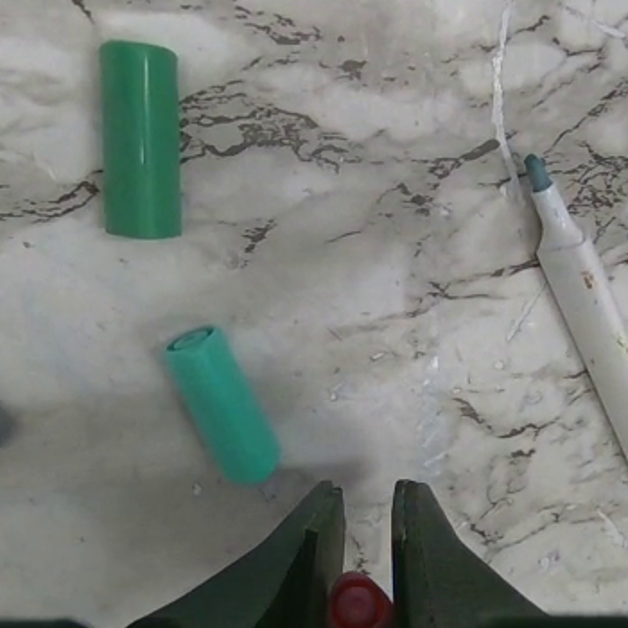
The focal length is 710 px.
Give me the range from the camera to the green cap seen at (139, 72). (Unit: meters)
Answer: 0.113 m.
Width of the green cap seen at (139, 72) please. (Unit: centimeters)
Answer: 1.2 cm.
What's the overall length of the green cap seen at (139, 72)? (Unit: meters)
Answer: 0.031 m.
